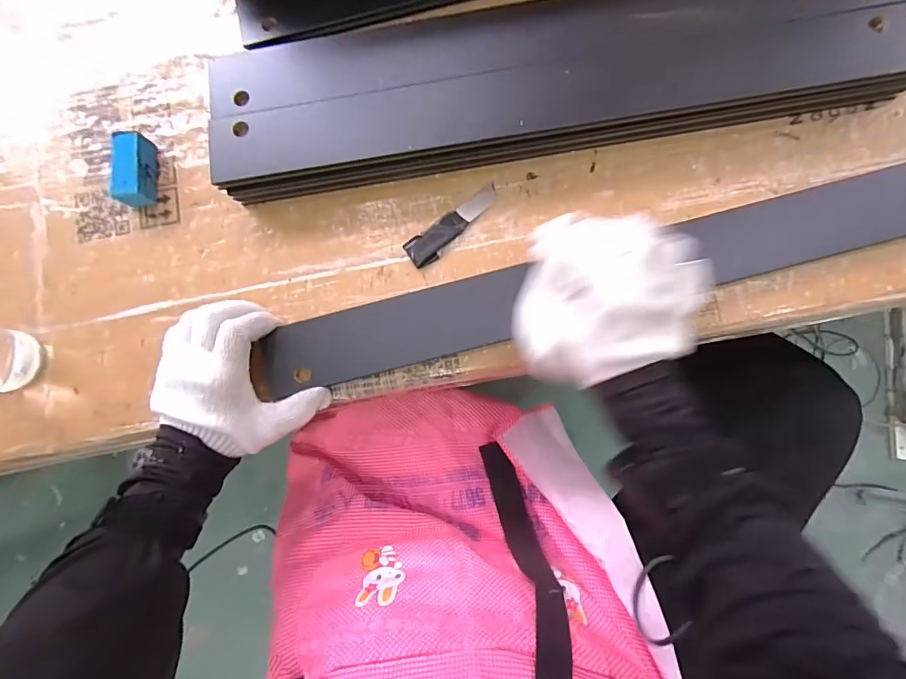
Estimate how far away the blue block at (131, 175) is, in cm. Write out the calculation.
Opposite edges: (136, 132), (133, 208)
True size ~ 7.1 cm
Size in pixels = sqrt((136 - 133)**2 + (208 - 132)**2) = 76 px
Focal length ~ 440 px
Distance from the camera = focal length * true size / size in pixels = 440 * 7.1 / 76 = 41.1 cm
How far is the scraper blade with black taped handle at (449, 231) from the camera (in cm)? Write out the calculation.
Opposite edges: (409, 258), (496, 195)
True size ~ 9.8 cm
Size in pixels = sqrt((496 - 409)**2 + (258 - 195)**2) = 107 px
Distance from the camera = focal length * true size / size in pixels = 440 * 9.8 / 107 = 40.3 cm
